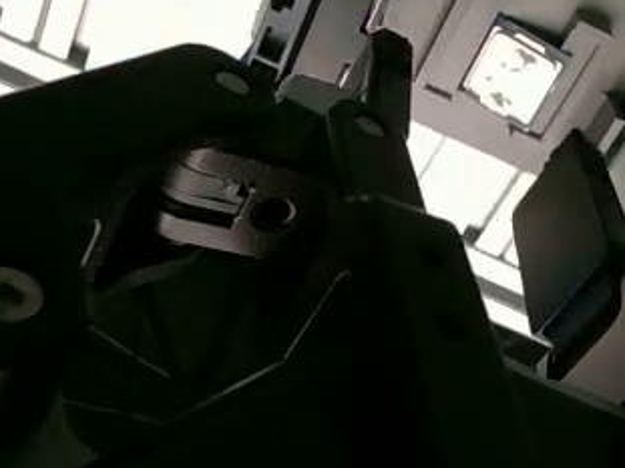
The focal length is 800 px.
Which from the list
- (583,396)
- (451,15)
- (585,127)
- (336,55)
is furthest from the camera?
(585,127)

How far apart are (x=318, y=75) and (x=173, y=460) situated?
12.8 centimetres

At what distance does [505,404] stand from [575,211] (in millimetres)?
71

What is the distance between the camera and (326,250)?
0.10 meters

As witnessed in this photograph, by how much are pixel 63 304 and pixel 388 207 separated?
4.0cm

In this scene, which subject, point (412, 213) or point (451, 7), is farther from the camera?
point (451, 7)

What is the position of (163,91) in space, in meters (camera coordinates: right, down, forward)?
(-0.019, -0.018, 0.103)

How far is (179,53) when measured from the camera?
11.1 centimetres

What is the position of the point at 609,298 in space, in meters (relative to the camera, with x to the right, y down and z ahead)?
(0.046, 0.010, 0.119)

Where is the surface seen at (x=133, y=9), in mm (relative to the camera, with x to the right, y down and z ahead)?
(-76, -97, 348)

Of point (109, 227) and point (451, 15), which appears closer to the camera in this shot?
point (109, 227)

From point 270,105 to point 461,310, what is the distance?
4.4 centimetres

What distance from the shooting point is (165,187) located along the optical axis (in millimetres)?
104

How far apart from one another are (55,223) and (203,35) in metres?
0.28

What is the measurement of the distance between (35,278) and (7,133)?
0.071ft

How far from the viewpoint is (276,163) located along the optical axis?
0.11 m

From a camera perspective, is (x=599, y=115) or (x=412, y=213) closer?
(x=412, y=213)

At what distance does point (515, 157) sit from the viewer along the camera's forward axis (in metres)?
0.35

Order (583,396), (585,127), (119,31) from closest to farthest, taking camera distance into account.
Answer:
(583,396)
(585,127)
(119,31)

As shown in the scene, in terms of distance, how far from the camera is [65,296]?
72 millimetres

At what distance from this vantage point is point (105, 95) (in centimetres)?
9.8

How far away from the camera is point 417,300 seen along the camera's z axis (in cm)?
8.3

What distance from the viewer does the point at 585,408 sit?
8.8 centimetres
